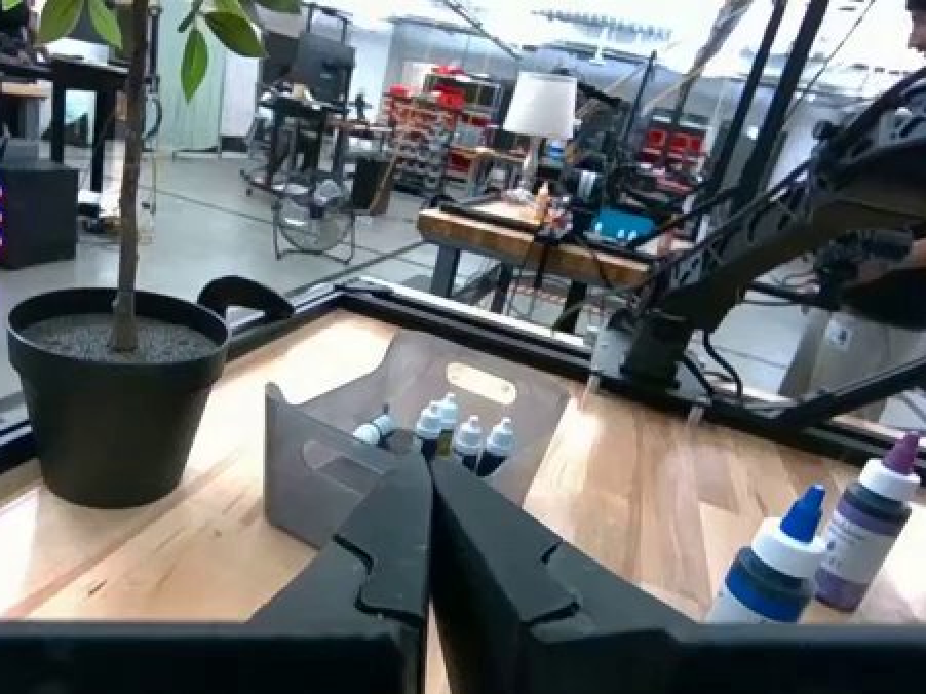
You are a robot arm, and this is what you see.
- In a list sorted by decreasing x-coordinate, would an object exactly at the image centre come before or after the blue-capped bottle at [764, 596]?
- after
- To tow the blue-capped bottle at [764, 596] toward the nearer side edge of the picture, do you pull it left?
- no
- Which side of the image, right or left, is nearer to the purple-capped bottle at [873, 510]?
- right
